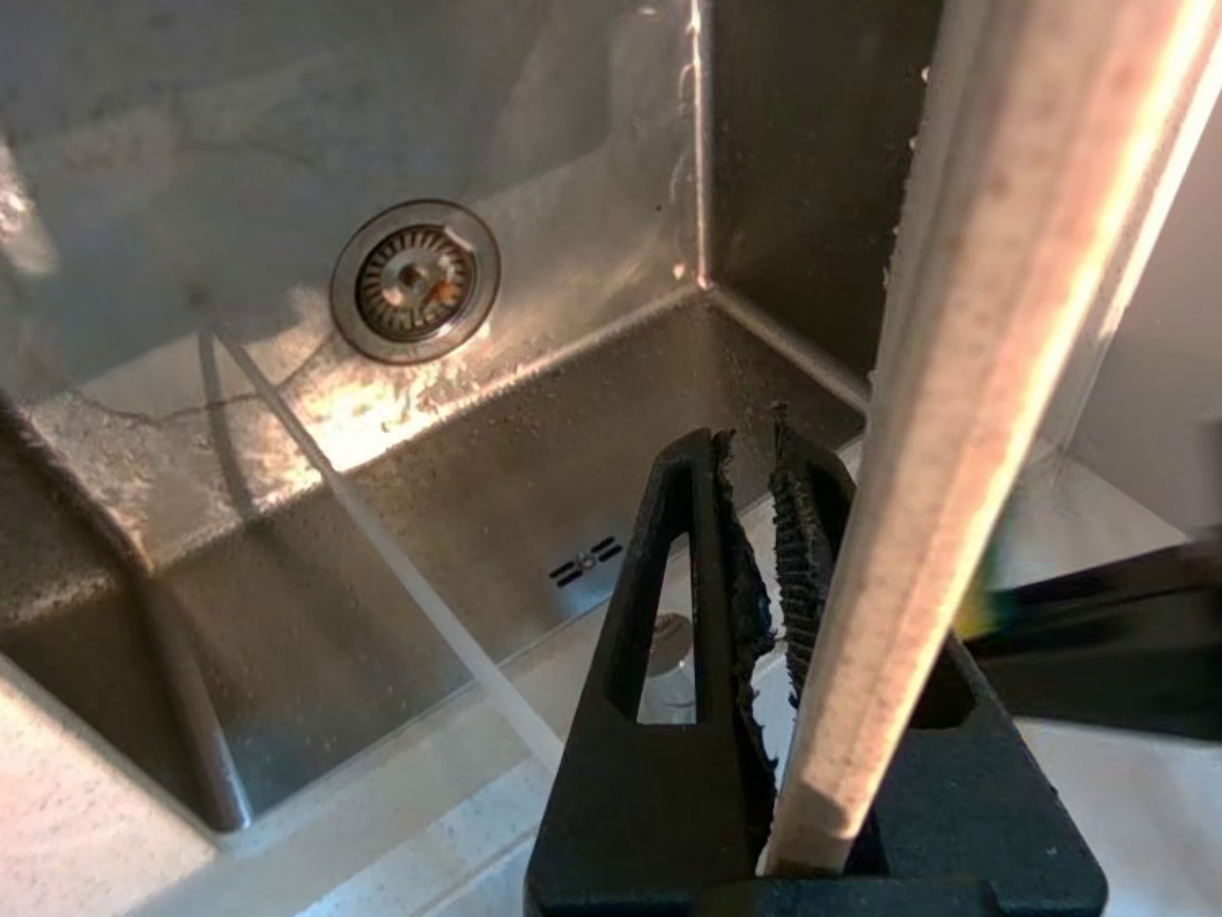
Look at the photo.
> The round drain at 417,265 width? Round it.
11 centimetres
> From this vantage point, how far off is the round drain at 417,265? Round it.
57 centimetres
